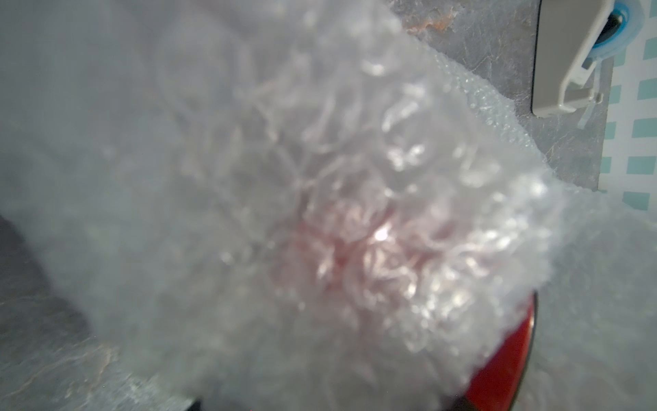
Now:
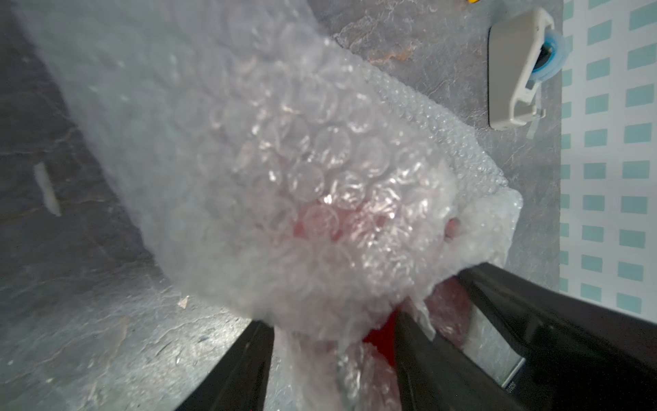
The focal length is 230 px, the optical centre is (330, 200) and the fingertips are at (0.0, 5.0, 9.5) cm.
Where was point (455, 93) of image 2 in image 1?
[498, 72]
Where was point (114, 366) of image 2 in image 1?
[97, 395]
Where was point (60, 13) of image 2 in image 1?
out of view
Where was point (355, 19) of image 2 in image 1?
out of view
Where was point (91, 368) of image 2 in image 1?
[69, 399]
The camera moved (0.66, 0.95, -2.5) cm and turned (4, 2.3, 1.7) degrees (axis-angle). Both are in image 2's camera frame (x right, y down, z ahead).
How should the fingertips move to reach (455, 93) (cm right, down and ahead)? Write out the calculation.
In image 1: (498, 72)
Lens distortion: small
With the camera's turn undone = (498, 72) rotated by (-4, -2.3, -1.7) degrees = (475, 91)
Shift in x = 475 − 455 = 20 px
Pixels from centre = 475 − 330 = 145 px
Depth = (focal length × move right − pixels from centre × move ahead) ÷ shift = (230 × 0.66 − 145 × (-2.5)) ÷ 20 = (151.8 − (-362.5)) ÷ 20 = 514.3 ÷ 20 = 25.7 cm
Right of the camera ≈ 14.1 cm
Down from the camera ≈ -11.2 cm
Offset = (right, down, depth) − fingertips = (14.1, -11.2, 25.7) − (0.0, 5.0, 9.5) = (14.1, -16.2, 16.2) cm
Would the fingertips close on that exact spot? no
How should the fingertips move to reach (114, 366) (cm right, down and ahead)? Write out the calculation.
In image 1: (97, 395)
Lens distortion: small
With the camera's turn undone = (97, 395) rotated by (-4, -2.3, -1.7) degrees = (67, 442)
Shift in y = 442 − 366 = 76 px
Pixels from centre = 442 − 200 = 242 px
Depth = (focal length × move down − pixels from centre × move ahead) ÷ shift = (230 × 0.95 − 242 × (-2.5)) ÷ 76 = (218.5 − (-605)) ÷ 76 = 823.5 ÷ 76 = 10.8 cm
Right of the camera ≈ -10.2 cm
Down from the camera ≈ 7.4 cm
Offset = (right, down, depth) − fingertips = (-10.2, 7.4, 10.8) − (0.0, 5.0, 9.5) = (-10.2, 2.4, 1.3) cm
Would the fingertips close on that exact spot? no
